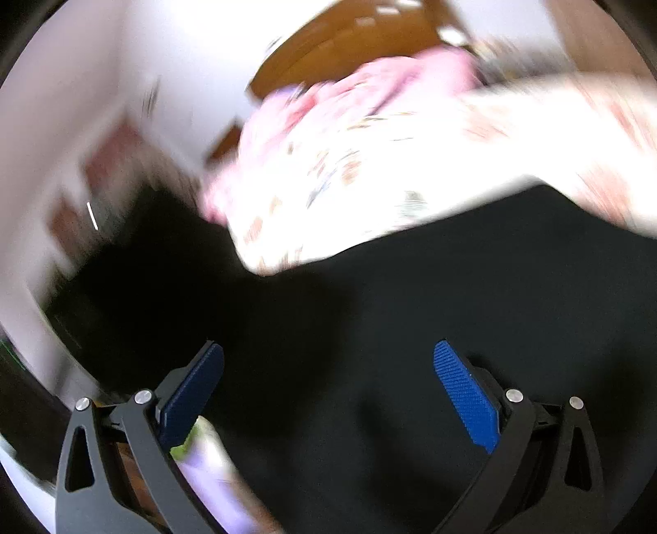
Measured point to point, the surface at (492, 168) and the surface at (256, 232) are 42.6 cm apart.
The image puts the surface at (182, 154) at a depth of 352.5 cm.
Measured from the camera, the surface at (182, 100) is 234.3 cm away.
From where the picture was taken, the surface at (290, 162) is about 61.7 cm away.
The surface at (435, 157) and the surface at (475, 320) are 21.6 cm apart.
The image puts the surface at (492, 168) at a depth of 20.1 cm.
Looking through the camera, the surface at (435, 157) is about 26.6 cm away.
